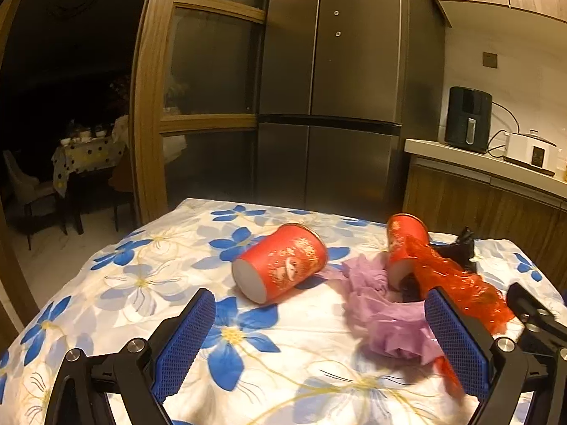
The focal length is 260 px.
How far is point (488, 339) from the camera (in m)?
0.07
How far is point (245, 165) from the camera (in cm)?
134.3
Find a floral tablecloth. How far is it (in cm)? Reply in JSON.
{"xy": [126, 282], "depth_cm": 22.7}
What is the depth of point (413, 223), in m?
0.32
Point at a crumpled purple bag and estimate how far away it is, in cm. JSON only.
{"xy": [384, 315], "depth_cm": 17.9}
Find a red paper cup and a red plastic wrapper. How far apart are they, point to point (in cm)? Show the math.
Red paper cup: at (280, 268), depth: about 23.8 cm
Red plastic wrapper: at (459, 286), depth: about 19.1 cm
Gap in the image plane: about 15.6 cm
Depth gap = 23.8 - 19.1 = 4.7 cm
Straight-line distance = sqrt(gap in the image plane^2 + depth gap^2) = sqrt(15.6^2 + 4.7^2) = 16.3 cm
